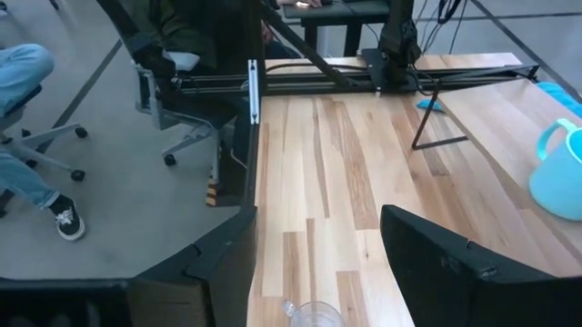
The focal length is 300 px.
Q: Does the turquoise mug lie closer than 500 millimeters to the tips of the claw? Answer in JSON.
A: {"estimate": true}
